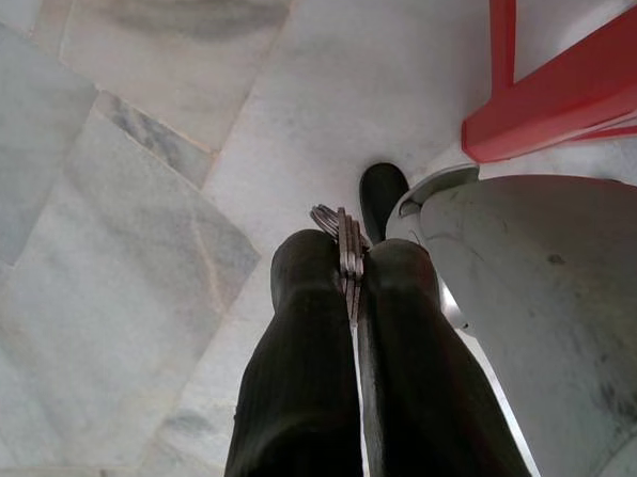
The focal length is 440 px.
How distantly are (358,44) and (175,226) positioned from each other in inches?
14.41

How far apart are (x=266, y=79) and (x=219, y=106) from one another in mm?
76

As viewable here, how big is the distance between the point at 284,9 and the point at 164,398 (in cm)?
61.3

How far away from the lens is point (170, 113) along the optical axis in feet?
2.02

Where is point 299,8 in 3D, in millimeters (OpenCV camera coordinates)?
(-26, -310, 582)

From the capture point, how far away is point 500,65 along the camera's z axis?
18.60 inches

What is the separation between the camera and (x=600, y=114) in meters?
0.33

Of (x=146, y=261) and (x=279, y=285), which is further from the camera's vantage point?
(x=146, y=261)

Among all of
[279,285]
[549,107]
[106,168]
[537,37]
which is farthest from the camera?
[106,168]

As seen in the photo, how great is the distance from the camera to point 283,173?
2.025ft

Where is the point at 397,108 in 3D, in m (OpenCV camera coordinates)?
(0.106, -0.178, 0.593)

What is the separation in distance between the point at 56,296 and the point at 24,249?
88 millimetres

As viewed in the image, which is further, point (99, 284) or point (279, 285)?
point (99, 284)

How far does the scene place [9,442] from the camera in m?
0.74

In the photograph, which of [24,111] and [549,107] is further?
[24,111]

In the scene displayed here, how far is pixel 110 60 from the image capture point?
611 millimetres

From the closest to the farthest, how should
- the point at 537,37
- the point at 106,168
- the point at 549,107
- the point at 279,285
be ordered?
the point at 279,285, the point at 549,107, the point at 537,37, the point at 106,168

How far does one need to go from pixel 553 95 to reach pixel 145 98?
0.52 meters

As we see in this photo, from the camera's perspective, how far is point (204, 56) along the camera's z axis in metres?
0.60

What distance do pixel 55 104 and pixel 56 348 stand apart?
0.39m

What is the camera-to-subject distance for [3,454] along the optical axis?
742mm

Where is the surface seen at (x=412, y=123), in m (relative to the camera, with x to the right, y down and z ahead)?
(0.126, -0.158, 0.595)

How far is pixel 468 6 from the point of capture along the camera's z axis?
0.56 m
